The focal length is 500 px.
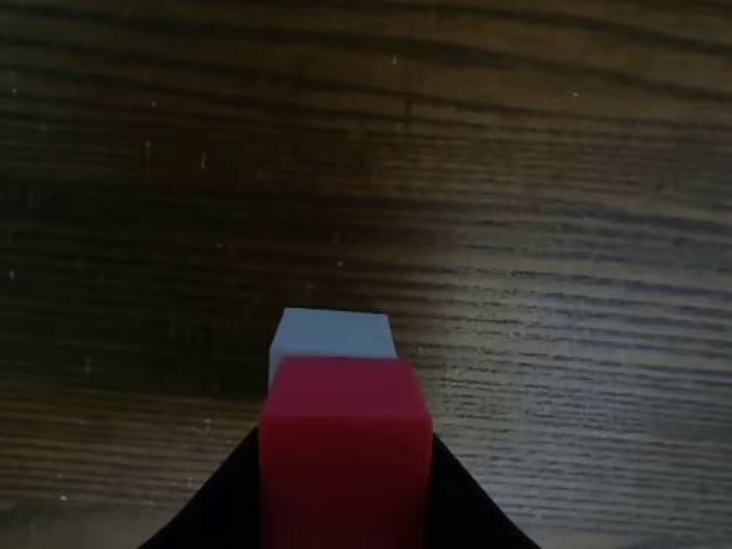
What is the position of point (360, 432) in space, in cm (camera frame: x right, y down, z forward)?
(-0.1, 2.5, 7.8)

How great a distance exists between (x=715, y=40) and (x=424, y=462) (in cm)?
11.2

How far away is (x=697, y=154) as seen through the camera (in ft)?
0.391

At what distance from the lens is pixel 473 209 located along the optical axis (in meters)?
0.119

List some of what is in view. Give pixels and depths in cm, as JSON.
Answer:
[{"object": "red cube", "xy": [345, 444], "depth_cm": 7.8}, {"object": "grey cube", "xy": [334, 331], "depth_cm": 11.1}]

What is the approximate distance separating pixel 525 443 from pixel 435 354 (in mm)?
36

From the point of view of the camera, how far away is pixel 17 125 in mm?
110

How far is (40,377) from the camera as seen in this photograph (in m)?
0.123

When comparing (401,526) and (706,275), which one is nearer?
(401,526)

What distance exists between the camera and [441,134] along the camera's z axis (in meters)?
0.115

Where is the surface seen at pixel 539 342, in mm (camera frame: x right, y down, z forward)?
(44, 17, 128)

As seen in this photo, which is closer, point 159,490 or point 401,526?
point 401,526

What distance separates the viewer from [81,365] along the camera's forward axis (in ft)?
0.404

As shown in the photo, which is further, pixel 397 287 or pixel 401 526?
pixel 397 287

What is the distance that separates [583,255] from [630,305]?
0.018 meters

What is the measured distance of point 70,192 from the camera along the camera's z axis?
11.4 cm

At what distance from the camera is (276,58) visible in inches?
4.31

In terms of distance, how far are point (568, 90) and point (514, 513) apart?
0.111 meters
